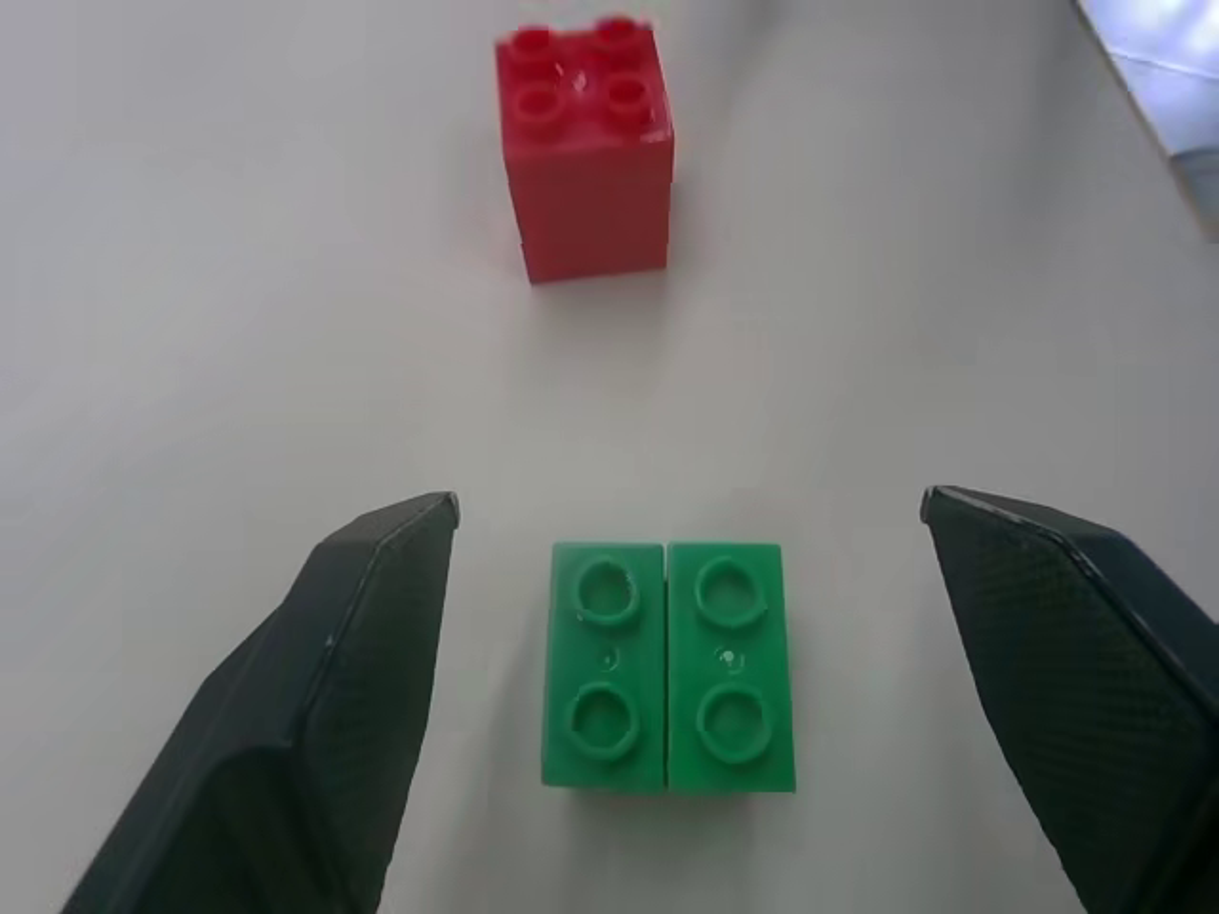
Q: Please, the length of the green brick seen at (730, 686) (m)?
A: I'd put the green brick seen at (730, 686) at 0.032 metres.
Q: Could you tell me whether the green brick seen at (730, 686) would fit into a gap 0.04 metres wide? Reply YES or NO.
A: YES.
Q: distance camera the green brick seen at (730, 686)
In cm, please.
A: I'd say 9.7 centimetres.
